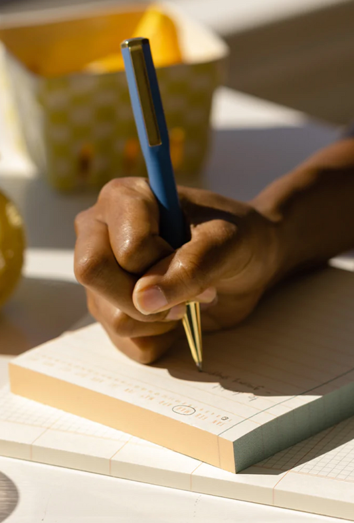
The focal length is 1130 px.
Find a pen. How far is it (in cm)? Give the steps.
Pixel: (158, 162)
Edge pixels: (134, 38), (200, 370)
Span in pixels = √((200 - 134)² + (370 - 38)²) = 338 px
Physical span ≈ 13.2 cm
Distance = focal length × physical span / span in pixels = 1130 × 13.2 / 338 = 44.1 cm
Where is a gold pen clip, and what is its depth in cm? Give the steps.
Pixel: (143, 88)
Edge pixels: (134, 38), (155, 144)
Span in pixels = √((155 - 134)² + (144 - 38)²) = 108 px
Physical span ≈ 4.1 cm
Distance = focal length × physical span / span in pixels = 1130 × 4.1 / 108 = 42.9 cm
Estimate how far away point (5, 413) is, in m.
0.462
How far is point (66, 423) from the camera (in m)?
0.453
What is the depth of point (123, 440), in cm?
43.9
